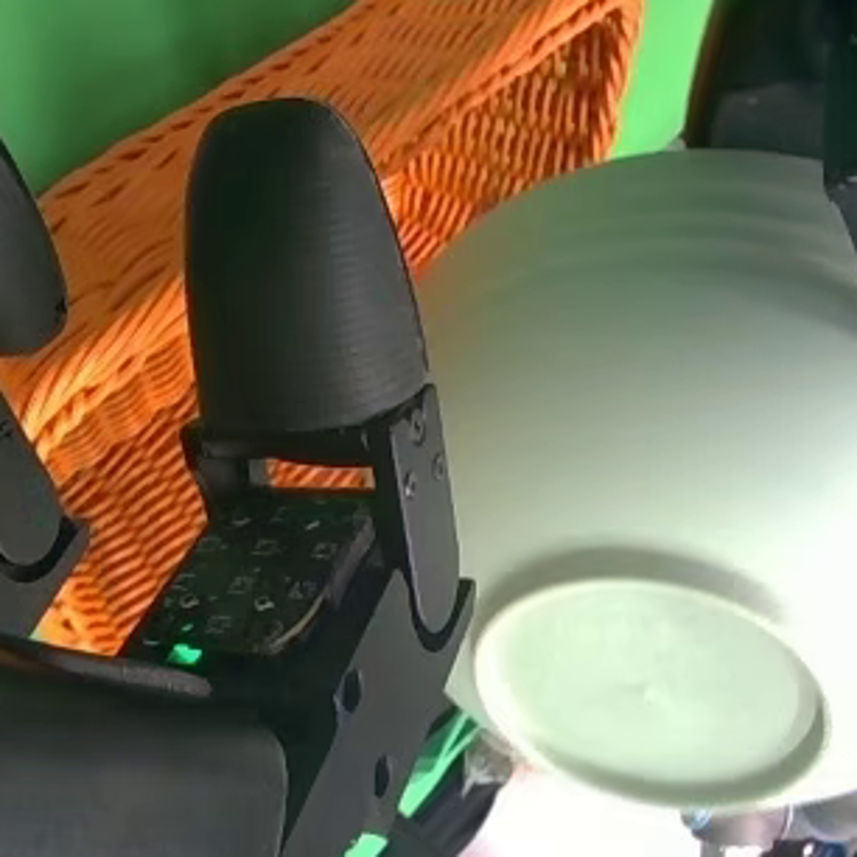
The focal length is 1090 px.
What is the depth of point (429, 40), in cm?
38.6
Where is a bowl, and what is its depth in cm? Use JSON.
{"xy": [735, 511], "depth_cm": 25.3}
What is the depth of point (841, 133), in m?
0.230
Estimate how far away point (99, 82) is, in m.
0.351
